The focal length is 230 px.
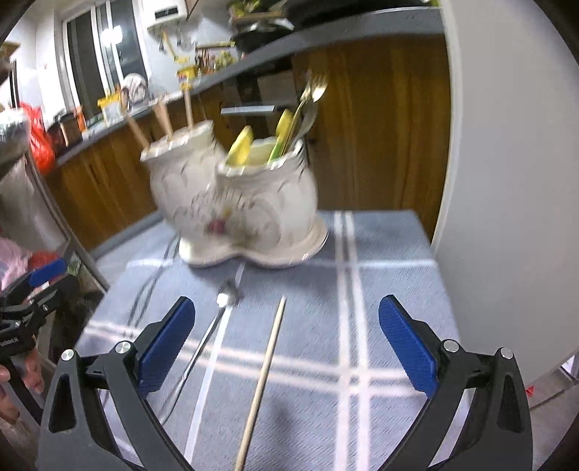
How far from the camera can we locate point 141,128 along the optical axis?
3.554 feet

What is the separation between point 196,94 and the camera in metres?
1.179

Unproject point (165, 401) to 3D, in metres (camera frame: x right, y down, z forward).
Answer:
(-0.107, 0.145, 0.137)

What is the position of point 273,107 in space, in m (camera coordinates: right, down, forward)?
(-0.041, -0.347, 0.553)

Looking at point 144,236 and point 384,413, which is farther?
point 144,236

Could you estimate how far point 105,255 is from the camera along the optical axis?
125.5 centimetres

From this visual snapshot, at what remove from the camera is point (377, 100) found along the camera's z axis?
338 mm

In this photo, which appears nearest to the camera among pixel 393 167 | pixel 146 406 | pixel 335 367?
pixel 146 406

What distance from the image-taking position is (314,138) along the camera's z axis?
552 millimetres

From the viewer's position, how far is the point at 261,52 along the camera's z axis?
46.9cm

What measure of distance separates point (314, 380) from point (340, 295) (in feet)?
0.278

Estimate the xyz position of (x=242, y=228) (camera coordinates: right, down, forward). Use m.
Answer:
(-0.043, -0.007, 0.208)

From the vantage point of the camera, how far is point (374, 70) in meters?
0.301

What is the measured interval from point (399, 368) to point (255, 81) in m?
0.797

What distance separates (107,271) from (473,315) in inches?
66.59

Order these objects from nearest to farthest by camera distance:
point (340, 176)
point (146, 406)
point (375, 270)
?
point (146, 406)
point (375, 270)
point (340, 176)

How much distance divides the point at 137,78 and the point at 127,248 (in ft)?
4.165

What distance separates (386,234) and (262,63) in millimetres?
588

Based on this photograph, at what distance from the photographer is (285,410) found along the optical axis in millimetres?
132

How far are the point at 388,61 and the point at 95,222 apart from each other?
5.665ft

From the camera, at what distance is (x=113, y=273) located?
1.098m

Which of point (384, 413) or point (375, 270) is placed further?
point (375, 270)

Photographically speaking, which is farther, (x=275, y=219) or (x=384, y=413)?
(x=275, y=219)
